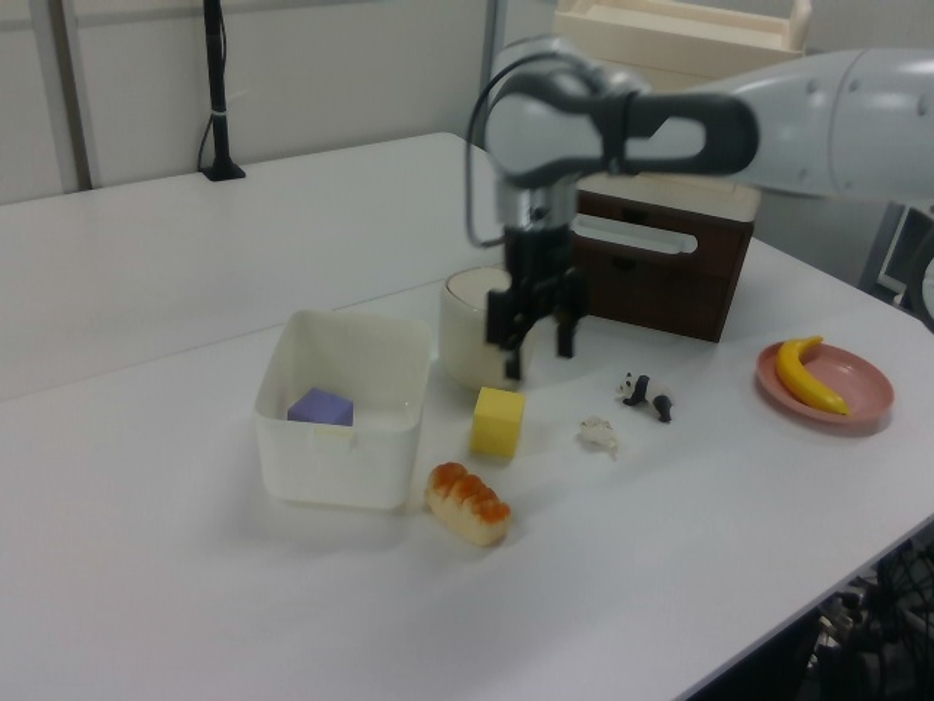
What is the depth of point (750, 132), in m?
0.67
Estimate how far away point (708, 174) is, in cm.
70.3
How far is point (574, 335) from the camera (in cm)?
102.8
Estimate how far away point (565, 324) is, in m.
1.03
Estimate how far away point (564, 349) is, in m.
1.04
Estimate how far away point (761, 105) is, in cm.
66.7
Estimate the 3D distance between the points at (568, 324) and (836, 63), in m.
0.44
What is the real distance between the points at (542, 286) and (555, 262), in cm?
4.0
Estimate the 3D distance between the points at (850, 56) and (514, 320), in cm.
42.9
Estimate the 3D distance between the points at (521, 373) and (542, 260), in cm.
12.6
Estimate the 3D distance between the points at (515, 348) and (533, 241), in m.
0.12
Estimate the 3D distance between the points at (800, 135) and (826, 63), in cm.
5.8
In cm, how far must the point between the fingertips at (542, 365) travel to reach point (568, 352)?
4.3
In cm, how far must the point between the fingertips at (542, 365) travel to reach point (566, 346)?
4.4
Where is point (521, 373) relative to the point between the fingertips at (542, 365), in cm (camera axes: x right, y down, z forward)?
-2.6, 0.7, -4.0
